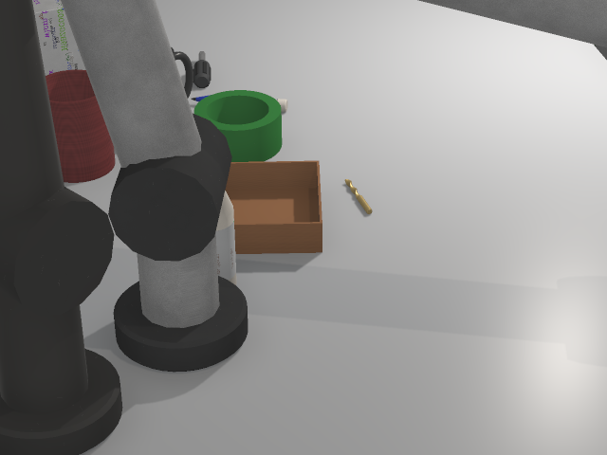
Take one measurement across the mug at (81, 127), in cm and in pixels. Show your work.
Real size ≈ 13.3 cm
Opposite edges: (72, 71), (91, 180)
Size in the image = √((91 - 72)² + (180 - 71)²) = 111 px
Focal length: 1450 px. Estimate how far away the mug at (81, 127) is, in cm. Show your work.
Distance = focal length × real size / size in the image = 1450 × 13.3 / 111 = 173.7 cm
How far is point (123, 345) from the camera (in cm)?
139.9
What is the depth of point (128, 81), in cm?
125.1
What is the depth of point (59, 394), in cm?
127.6
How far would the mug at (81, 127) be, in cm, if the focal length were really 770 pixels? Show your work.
Distance = focal length × real size / size in the image = 770 × 13.3 / 111 = 92.3 cm
